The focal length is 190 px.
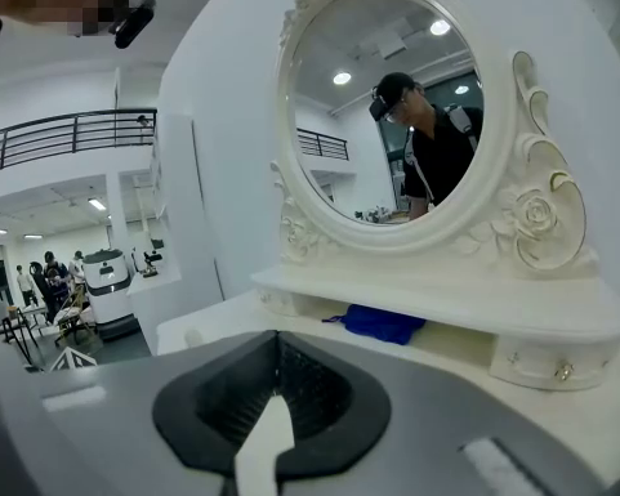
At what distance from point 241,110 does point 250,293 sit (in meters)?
0.719

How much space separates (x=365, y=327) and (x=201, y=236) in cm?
119.0

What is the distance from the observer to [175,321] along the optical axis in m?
0.484

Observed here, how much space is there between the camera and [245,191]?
0.744 metres

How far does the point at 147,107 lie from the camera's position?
8.732 feet

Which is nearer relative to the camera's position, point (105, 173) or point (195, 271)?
point (195, 271)

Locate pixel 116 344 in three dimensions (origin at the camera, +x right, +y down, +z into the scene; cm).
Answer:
(-211.2, 115.4, 140.5)

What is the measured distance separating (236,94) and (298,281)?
30.98 inches

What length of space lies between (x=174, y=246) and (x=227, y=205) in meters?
0.505

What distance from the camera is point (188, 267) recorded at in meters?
1.109

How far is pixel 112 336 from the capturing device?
1.458 m

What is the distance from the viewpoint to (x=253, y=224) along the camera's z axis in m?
0.759

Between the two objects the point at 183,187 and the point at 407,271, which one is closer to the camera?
the point at 407,271

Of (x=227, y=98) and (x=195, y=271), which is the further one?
(x=195, y=271)

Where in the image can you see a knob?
[561,369]

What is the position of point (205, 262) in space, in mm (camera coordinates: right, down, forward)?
(-708, 104, 1194)

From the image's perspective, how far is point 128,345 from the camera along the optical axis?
141.7cm

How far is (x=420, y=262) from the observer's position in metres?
0.331
